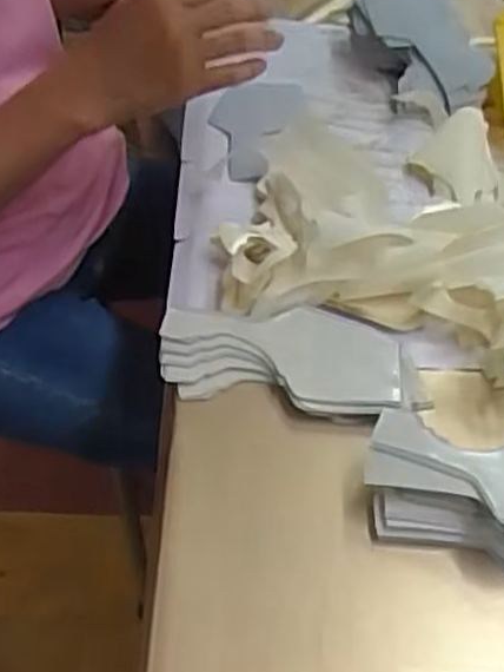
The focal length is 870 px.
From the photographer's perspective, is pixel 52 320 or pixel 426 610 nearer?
pixel 426 610

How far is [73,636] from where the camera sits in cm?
122.2

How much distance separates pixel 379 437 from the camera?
0.567 m

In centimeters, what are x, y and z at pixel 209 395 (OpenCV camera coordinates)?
(-3.1, 4.4, 62.9)

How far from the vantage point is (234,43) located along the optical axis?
27.68 inches

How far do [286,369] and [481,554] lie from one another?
19.4cm

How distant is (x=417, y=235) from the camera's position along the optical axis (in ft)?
2.283

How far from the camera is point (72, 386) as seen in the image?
817mm

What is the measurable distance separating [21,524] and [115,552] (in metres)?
0.160

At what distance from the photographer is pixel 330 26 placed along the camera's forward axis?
0.990 m

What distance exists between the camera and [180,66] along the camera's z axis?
69.4 cm

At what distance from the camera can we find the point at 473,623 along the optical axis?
0.507 metres

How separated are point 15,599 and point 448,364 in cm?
85.0

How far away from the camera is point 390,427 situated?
571mm

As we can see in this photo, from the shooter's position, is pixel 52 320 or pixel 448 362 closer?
pixel 448 362

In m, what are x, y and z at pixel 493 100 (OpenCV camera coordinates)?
(0.250, -0.237, 0.922)

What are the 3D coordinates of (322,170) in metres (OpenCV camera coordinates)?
(0.059, -0.134, 0.745)

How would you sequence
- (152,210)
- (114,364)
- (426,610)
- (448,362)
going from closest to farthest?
(426,610)
(448,362)
(114,364)
(152,210)

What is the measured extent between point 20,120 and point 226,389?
10.41 inches

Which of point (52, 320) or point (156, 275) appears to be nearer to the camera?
point (52, 320)

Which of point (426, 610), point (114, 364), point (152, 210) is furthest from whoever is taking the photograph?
point (152, 210)

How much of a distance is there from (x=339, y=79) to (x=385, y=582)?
591mm

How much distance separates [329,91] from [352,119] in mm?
46
